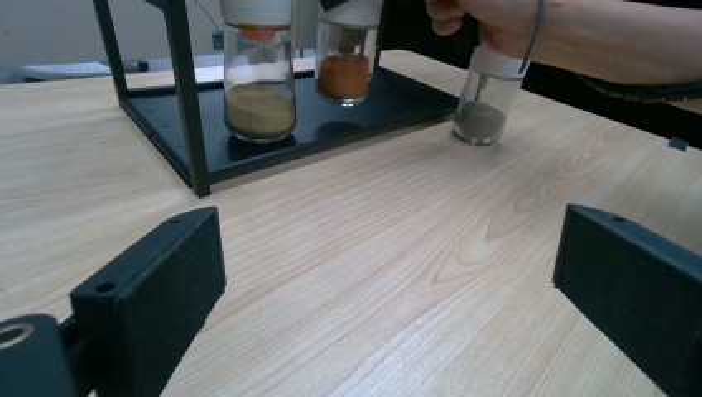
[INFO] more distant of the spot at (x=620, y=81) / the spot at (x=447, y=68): spot at (x=447, y=68)
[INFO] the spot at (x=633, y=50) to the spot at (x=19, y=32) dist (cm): 163.6
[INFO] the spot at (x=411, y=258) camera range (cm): 24.1
